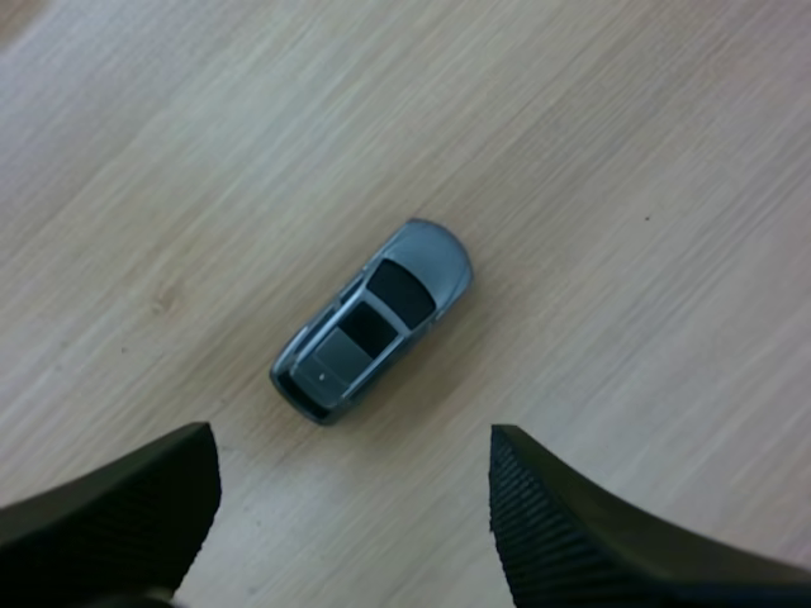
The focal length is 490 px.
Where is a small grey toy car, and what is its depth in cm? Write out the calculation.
Location: (371, 319)
Edges: (292, 404), (454, 237)
Span in pixels = √((454 - 292)² + (404 - 237)²) = 233 px
True span ≈ 6.4 cm
Depth = focal length × true span / span in pixels = 490 × 6.4 / 233 = 13.5 cm
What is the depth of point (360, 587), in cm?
15.3
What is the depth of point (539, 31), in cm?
15.5
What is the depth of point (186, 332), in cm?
15.0
